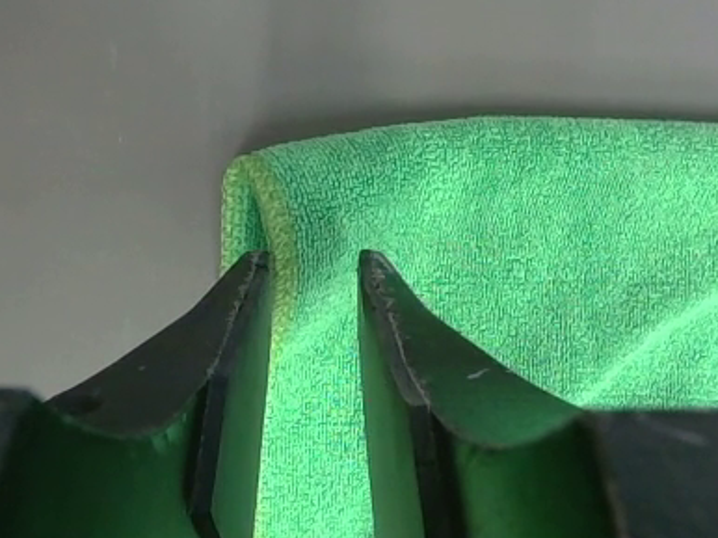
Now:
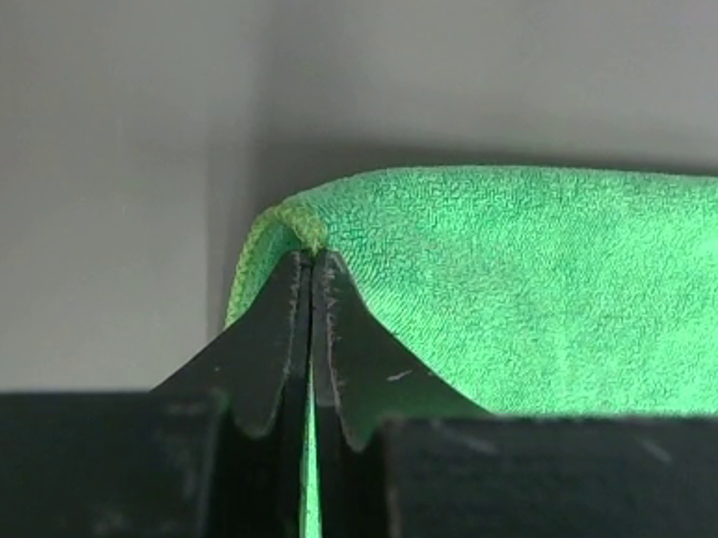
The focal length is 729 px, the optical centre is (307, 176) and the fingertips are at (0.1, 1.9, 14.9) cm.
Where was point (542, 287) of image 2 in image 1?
[554, 255]
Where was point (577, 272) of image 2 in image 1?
[595, 238]
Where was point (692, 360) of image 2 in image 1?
out of view
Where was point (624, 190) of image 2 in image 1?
[640, 149]
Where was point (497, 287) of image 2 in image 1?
[504, 257]
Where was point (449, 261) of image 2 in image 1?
[446, 230]
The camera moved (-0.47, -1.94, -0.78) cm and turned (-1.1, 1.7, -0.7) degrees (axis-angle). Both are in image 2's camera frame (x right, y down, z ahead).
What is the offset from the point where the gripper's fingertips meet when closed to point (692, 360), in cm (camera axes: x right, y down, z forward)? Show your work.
Same point in image 1: out of view, so can't triangulate
Depth by eye ≈ 22.7 cm
Right of the camera ≈ 12.2 cm
Down from the camera ≈ 5.8 cm
Offset = (right, down, depth) - fingertips = (12.2, 5.8, 22.7) - (0.1, 1.9, 14.9) = (12.1, 3.9, 7.8) cm
Between the fingers? no
